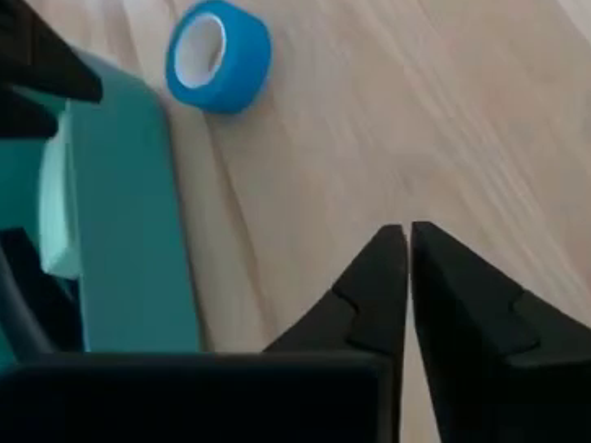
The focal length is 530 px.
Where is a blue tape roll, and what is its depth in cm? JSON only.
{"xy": [218, 52], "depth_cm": 29.9}
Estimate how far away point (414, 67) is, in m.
0.242
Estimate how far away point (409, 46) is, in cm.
24.5
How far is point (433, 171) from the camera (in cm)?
22.8
